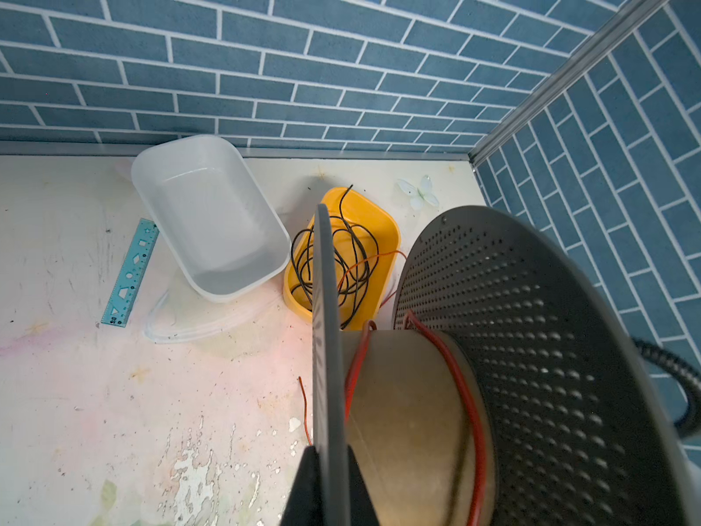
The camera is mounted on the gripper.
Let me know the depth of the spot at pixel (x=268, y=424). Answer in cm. approx. 42.0 cm
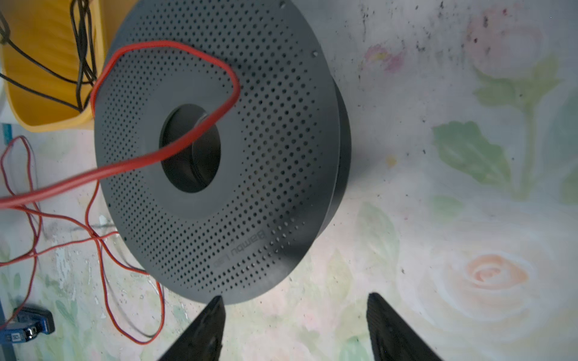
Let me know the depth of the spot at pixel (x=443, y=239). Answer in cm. approx. 14.5 cm
